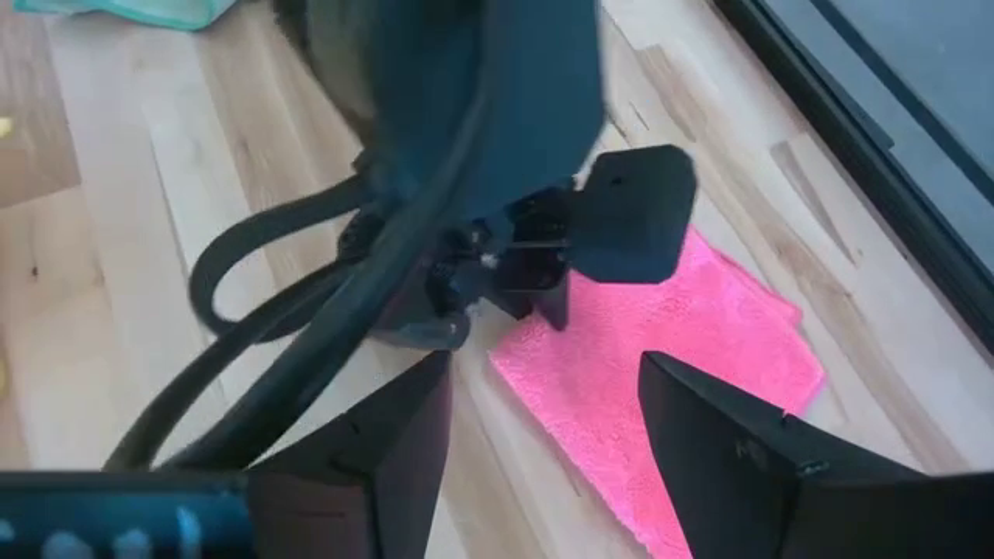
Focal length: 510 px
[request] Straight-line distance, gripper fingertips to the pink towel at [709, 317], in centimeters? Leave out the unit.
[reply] 24.1
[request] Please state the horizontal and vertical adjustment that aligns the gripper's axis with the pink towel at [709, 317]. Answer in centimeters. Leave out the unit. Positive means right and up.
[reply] (12.0, -7.6)
